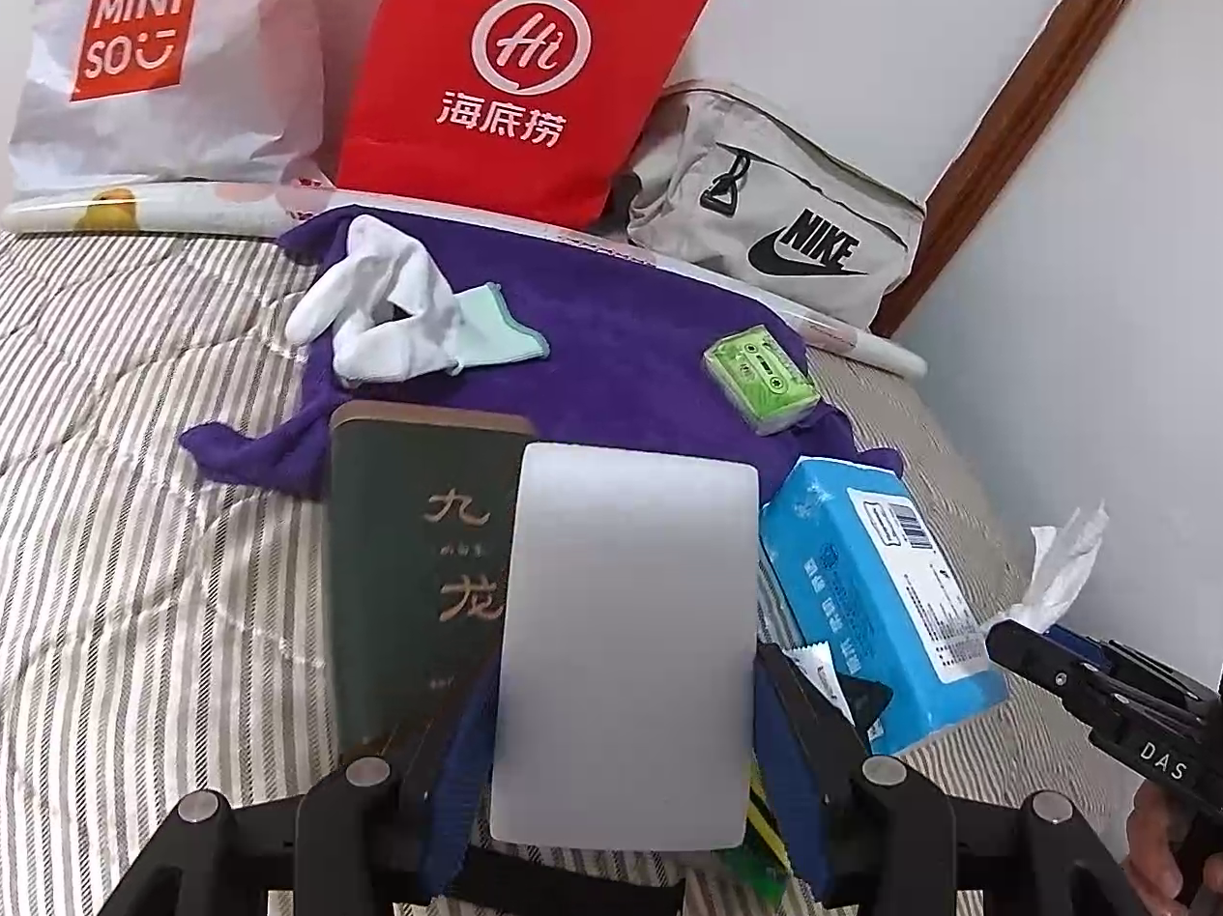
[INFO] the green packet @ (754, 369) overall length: 7.8 cm.
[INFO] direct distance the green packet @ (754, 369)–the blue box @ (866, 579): 18.2 cm.
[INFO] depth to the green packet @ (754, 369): 39.1 cm.
